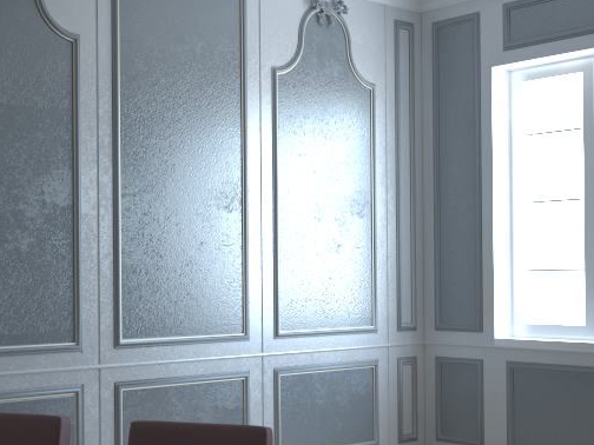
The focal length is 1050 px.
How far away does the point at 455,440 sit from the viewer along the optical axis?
6.20 meters

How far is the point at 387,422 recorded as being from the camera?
6141mm

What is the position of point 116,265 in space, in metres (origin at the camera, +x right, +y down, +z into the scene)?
(-0.84, 0.20, 4.82)

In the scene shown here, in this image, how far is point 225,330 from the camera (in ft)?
17.3

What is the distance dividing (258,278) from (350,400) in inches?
38.9

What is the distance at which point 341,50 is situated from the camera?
5983 millimetres

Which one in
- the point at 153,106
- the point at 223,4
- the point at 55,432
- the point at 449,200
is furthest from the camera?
the point at 449,200

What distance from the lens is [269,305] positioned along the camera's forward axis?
5.50 meters

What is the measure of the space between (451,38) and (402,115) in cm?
53

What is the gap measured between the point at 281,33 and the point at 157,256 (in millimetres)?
1462

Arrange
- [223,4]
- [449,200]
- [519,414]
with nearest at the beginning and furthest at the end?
[223,4] < [519,414] < [449,200]

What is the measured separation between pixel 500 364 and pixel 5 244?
2970 mm

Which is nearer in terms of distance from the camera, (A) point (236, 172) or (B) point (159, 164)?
(B) point (159, 164)

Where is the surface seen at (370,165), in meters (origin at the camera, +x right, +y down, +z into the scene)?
(0.42, -0.33, 6.12)

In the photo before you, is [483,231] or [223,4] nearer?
[223,4]

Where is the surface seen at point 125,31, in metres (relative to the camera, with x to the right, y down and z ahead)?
(-0.81, -0.90, 4.92)

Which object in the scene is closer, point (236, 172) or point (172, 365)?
point (172, 365)

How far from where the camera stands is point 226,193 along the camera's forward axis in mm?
5330

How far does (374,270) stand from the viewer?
240 inches

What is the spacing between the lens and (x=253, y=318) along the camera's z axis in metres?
5.43

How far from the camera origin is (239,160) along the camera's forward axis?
5.40 m

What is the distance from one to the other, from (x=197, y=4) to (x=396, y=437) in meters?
2.76

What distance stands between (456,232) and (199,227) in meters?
1.77
